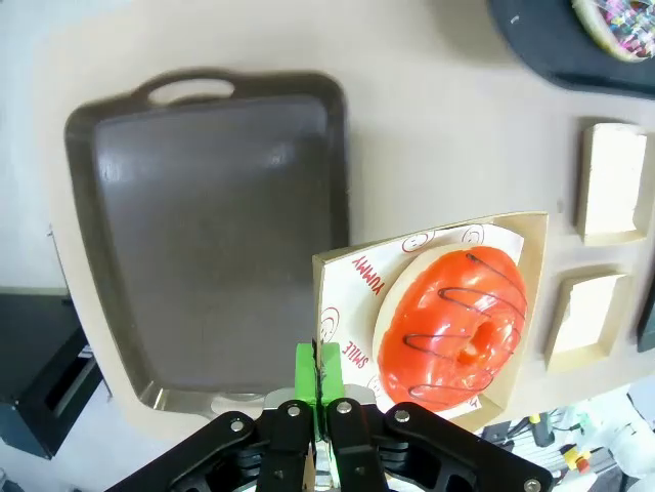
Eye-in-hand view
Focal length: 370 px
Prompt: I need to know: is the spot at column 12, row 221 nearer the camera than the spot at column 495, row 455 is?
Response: No.

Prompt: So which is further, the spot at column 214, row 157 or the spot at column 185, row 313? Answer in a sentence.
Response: The spot at column 185, row 313 is deeper.

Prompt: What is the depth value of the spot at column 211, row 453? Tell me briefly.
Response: Around 87 millimetres.

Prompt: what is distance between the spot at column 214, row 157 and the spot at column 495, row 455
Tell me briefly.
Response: roughly 334 millimetres

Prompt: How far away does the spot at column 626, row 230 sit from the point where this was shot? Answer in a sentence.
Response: The depth is 386 millimetres.

